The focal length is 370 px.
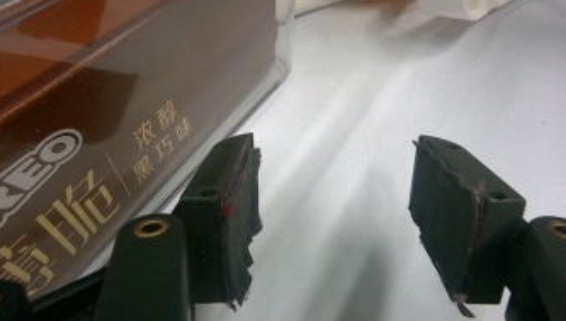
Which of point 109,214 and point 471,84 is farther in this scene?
point 471,84

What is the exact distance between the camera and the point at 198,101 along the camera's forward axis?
0.12m

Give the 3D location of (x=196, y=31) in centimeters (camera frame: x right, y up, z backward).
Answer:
(-2.5, 3.7, -10.6)

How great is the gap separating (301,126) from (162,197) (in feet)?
0.20

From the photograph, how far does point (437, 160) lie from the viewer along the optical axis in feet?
0.27

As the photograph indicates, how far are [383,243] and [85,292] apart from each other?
0.288 ft

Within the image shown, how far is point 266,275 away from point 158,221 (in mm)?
53

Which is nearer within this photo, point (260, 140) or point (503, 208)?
point (503, 208)

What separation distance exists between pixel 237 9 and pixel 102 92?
0.05m

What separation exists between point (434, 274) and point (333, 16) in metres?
0.14

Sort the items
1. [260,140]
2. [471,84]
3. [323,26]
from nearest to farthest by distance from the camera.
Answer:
1. [260,140]
2. [471,84]
3. [323,26]

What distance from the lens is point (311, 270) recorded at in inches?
4.55

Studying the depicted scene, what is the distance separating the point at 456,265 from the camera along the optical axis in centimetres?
7.6

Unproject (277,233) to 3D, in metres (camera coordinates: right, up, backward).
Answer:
(-0.002, -0.024, -0.123)

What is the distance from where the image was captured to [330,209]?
128mm

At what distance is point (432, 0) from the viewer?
16.1cm

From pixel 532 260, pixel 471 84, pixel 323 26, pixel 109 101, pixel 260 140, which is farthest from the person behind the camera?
pixel 323 26

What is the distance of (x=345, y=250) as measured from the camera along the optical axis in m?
0.12

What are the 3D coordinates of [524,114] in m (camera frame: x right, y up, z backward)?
(0.107, 0.020, -0.157)

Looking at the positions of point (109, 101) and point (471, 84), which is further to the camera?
point (471, 84)

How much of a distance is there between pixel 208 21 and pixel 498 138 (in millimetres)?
123

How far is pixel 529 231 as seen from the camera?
6.5 centimetres

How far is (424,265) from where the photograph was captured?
117 millimetres
